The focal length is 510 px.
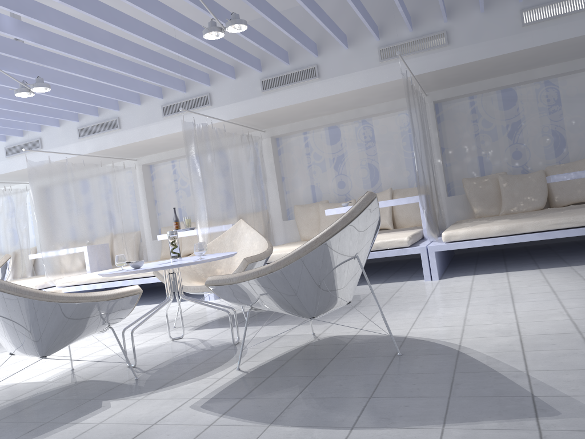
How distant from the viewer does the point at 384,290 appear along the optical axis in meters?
4.21

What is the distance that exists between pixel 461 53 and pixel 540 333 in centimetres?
360

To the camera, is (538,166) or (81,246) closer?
(538,166)

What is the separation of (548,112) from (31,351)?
5.82 meters

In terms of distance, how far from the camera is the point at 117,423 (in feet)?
6.39

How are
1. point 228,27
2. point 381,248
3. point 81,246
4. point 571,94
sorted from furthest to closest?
point 81,246
point 571,94
point 381,248
point 228,27

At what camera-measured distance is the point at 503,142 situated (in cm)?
612

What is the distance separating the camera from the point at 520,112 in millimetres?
6036

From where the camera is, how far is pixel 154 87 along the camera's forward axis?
20.7ft

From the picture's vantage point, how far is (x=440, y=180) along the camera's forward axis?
20.4ft

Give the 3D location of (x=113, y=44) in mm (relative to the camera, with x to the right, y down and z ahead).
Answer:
(-1622, -1586, 4604)

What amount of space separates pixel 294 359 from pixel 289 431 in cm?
84

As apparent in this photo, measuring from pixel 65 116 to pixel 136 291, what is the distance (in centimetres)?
512

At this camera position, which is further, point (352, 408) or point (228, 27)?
point (228, 27)

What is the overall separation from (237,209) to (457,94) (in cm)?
298

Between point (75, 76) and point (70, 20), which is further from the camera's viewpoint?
point (75, 76)

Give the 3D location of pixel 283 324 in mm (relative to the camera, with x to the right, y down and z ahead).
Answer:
(-59, 701, 3389)

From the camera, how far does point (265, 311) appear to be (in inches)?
157

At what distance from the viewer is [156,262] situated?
3311 millimetres

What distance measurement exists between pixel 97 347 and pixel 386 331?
6.64 feet

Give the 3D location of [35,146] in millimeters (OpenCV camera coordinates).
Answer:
(-3678, -1041, 7241)

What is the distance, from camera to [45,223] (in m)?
6.11

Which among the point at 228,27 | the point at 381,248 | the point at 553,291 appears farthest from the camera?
the point at 381,248
